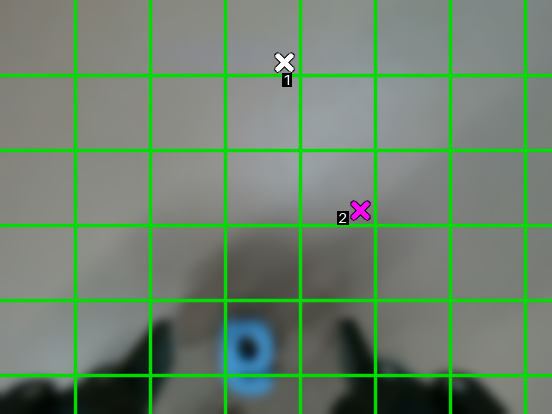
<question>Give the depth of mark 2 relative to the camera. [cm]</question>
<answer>Approx. 15.4 centimeters.</answer>
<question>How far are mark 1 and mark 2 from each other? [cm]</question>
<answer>Approx. 7.7 centimeters.</answer>
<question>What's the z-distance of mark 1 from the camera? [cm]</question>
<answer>Approx. 15.3 centimeters.</answer>
